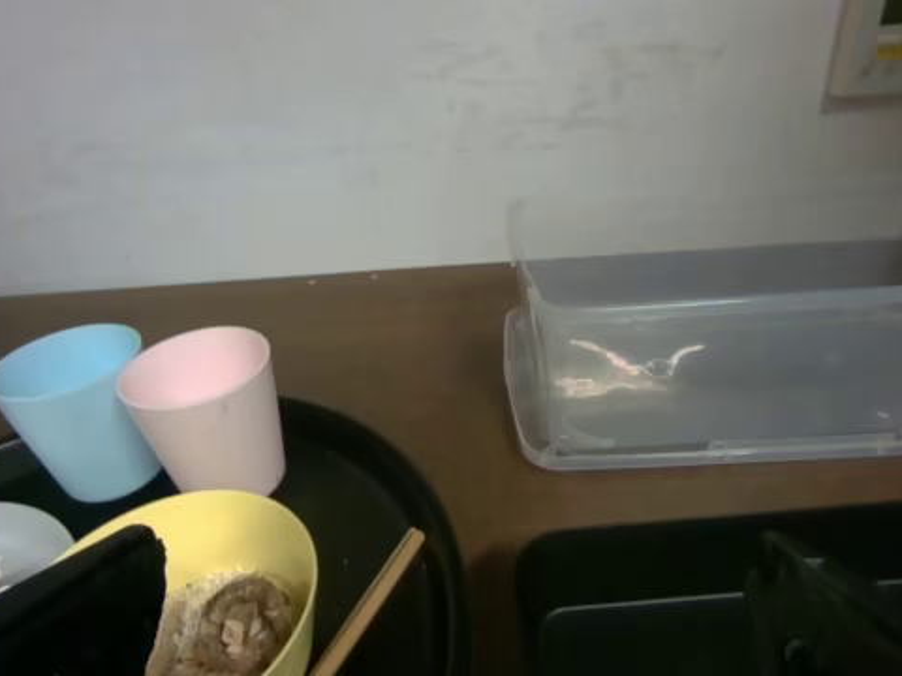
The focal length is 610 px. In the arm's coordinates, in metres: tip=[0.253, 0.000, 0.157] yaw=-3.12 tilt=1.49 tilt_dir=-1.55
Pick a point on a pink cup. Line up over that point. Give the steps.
Pink cup: at (200, 438)
Where the gripper would land: below the image
Offset right in the image ≈ -0.131 m
Offset up in the image ≈ 0.169 m
Image right, in the arm's axes = (cos(yaw), sin(yaw)) = (cos(-3.12), sin(-3.12)) = (-1.000, -0.022)
Image up, in the arm's axes = (-sin(yaw), cos(yaw)) = (0.022, -1.000)
Move = offset right × image right + offset up × image up = -0.131 × (-1.000, -0.022) + 0.169 × (0.022, -1.000) = (0.135, -0.166) m
Target = tip + move = (0.253, 0.000) + (0.135, -0.166) = (0.388, -0.166) m
Distance to move = √(0.135² + (-0.166)²) = 0.214 m
Already lined up (within 0.02 m)? 0.214 ≥ 0.02, so no
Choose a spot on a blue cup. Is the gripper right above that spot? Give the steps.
Blue cup: at (83, 429)
Where the gripper would land: below the image
Offset right in the image ≈ -0.204 m
Offset up in the image ≈ 0.188 m
Image right, in the arm's axes = (cos(yaw), sin(yaw)) = (cos(-3.12), sin(-3.12)) = (-1.000, -0.022)
Image up, in the arm's axes = (-sin(yaw), cos(yaw)) = (0.022, -1.000)
Move = offset right × image right + offset up × image up = -0.204 × (-1.000, -0.022) + 0.188 × (0.022, -1.000) = (0.208, -0.184) m
Target = tip + move = (0.253, 0.000) + (0.208, -0.184) = (0.461, -0.184) m
Distance to move = √(0.208² + (-0.184)²) = 0.278 m
Lined up (within 0.02 m)? 0.278 ≥ 0.02, so no
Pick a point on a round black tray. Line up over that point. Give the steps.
Round black tray: at (354, 489)
Where the gripper would land: below the image
Offset right in the image ≈ -0.067 m
Offset up in the image ≈ 0.187 m
Image right, in the arm's axes = (cos(yaw), sin(yaw)) = (cos(-3.12), sin(-3.12)) = (-1.000, -0.022)
Image up, in the arm's axes = (-sin(yaw), cos(yaw)) = (0.022, -1.000)
Move = offset right × image right + offset up × image up = -0.067 × (-1.000, -0.022) + 0.187 × (0.022, -1.000) = (0.071, -0.186) m
Target = tip + move = (0.253, 0.000) + (0.071, -0.186) = (0.324, -0.186) m
Distance to move = √(0.071² + (-0.186)²) = 0.199 m
Already lined up (within 0.02 m)? 0.199 ≥ 0.02, so no
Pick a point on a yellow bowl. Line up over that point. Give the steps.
Yellow bowl: at (224, 528)
Where the gripper would land: below the image
Offset right in the image ≈ -0.117 m
Offset up in the image ≈ 0.138 m
Image right, in the arm's axes = (cos(yaw), sin(yaw)) = (cos(-3.12), sin(-3.12)) = (-1.000, -0.022)
Image up, in the arm's axes = (-sin(yaw), cos(yaw)) = (0.022, -1.000)
Move = offset right × image right + offset up × image up = -0.117 × (-1.000, -0.022) + 0.138 × (0.022, -1.000) = (0.120, -0.135) m
Target = tip + move = (0.253, 0.000) + (0.120, -0.135) = (0.373, -0.135) m
Distance to move = √(0.120² + (-0.135)²) = 0.181 m
Already lined up (within 0.02 m)? 0.181 ≥ 0.02, so no
